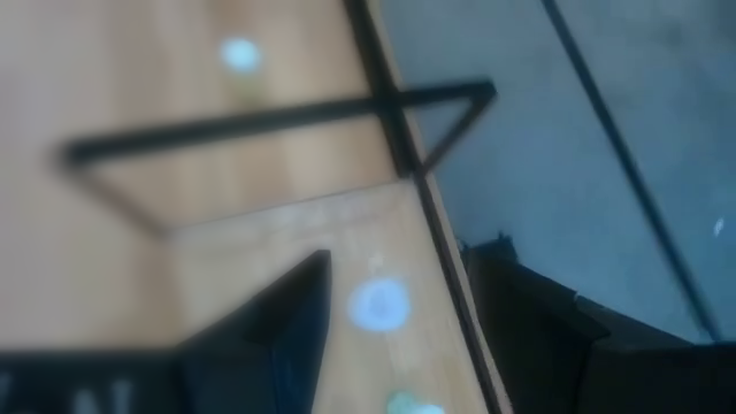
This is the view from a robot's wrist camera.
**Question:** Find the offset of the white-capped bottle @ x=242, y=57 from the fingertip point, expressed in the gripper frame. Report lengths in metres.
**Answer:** left 0.111, up 0.061, forward 0.227

